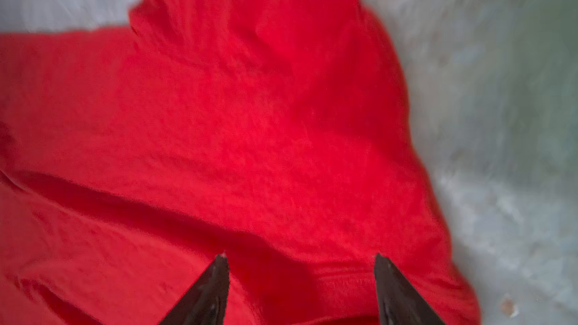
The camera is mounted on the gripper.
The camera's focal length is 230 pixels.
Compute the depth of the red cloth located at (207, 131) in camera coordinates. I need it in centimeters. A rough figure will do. 19
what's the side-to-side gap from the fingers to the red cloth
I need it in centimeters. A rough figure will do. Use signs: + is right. -8
